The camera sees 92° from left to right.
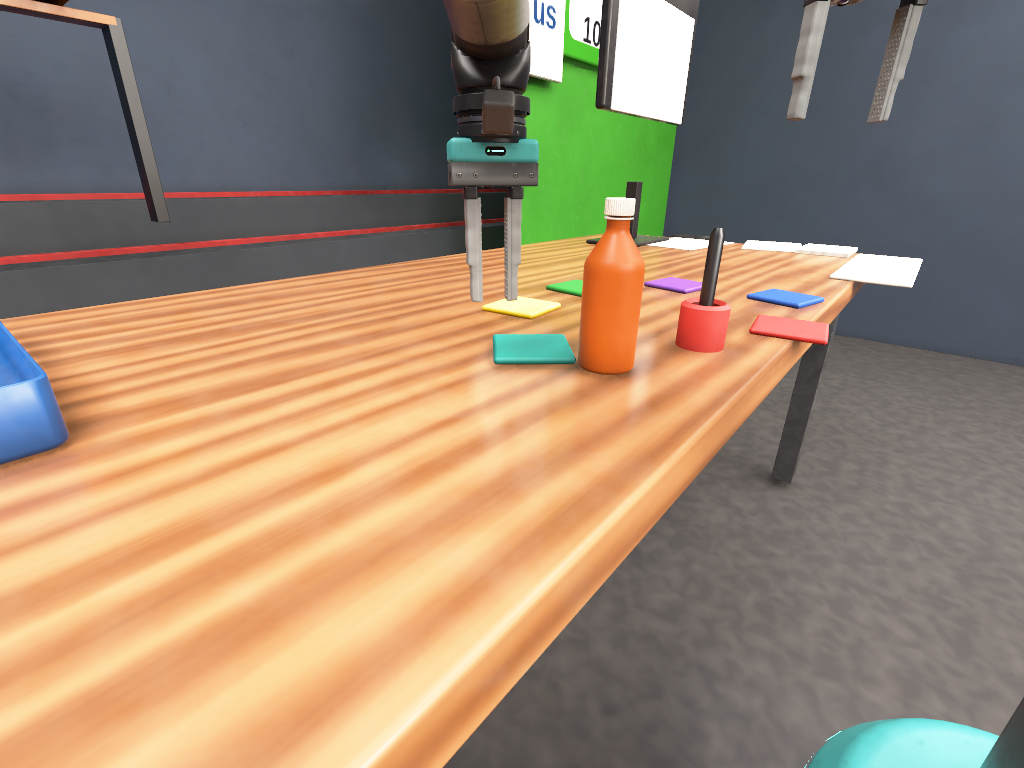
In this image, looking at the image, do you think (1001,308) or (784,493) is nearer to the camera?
(784,493)

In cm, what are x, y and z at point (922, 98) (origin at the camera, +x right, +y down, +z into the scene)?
(222.0, -154.4, 265.7)

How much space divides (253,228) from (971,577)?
9.025ft

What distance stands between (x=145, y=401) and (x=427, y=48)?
309.5cm

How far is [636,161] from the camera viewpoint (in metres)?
3.12

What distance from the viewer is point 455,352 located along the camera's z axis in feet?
1.86

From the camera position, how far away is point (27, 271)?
149.6 cm

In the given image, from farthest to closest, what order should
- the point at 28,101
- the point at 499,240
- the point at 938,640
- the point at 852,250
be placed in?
the point at 499,240
the point at 28,101
the point at 852,250
the point at 938,640

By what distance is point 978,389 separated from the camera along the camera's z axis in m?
2.40

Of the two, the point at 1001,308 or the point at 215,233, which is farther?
the point at 1001,308

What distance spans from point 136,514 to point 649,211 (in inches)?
141.51

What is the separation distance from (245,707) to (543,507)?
17.3 centimetres

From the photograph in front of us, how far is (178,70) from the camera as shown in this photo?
1989 mm

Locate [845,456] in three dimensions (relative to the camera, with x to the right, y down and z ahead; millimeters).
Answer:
(1222, 266, 1800)

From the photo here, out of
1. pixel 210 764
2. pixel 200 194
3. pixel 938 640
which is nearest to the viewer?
pixel 210 764

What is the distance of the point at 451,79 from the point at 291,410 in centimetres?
321.4

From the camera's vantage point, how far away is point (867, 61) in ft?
9.03

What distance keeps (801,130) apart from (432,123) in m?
2.27

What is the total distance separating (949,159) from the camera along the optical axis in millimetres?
2659

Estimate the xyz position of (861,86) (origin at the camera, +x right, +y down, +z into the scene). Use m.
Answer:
(1.992, -1.695, 2.800)

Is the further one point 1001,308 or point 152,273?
point 1001,308

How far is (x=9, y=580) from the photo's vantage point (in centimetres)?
24.3

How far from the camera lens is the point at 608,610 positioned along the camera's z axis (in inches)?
45.05
